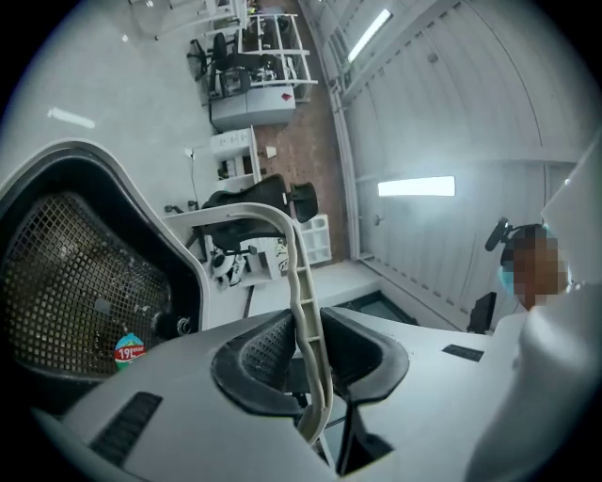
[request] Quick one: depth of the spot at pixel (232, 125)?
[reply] 2.06 meters
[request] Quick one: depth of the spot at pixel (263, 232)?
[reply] 1.03 meters
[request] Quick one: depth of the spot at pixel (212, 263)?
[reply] 1.50 meters
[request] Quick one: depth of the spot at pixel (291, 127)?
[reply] 2.48 meters
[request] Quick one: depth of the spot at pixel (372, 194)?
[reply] 2.59 meters
